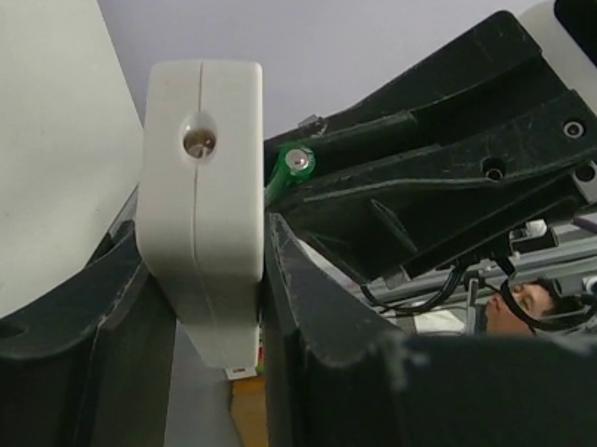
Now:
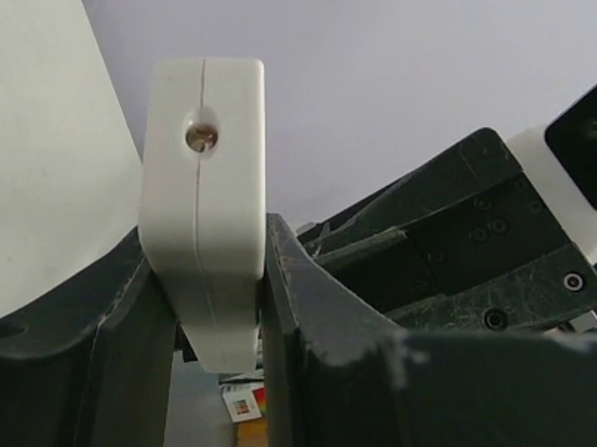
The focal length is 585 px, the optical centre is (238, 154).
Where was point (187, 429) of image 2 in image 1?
[183, 385]
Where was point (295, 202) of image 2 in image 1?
hidden
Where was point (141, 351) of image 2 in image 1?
on the gripper
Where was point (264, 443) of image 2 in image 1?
[258, 400]
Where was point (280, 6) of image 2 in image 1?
out of view
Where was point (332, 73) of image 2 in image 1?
[335, 35]
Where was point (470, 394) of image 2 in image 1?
on the gripper
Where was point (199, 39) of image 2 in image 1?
out of view
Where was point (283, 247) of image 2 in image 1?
on the gripper
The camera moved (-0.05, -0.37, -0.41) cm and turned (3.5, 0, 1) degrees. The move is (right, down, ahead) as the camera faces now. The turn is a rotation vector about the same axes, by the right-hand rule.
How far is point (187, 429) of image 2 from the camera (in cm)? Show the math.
Match in image 1: (183, 385)
Lens distortion: small
Without the rotation = (183, 385) rotated by (-3.5, 0, -1) degrees = (186, 428)
Disparity in x = 186 - 187 = -1 px, too small to triangulate
Depth by eye ≈ 70.7 cm
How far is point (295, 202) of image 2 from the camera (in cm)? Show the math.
Match in image 1: hidden, so can't triangulate
Depth by eye ≈ 85.5 cm
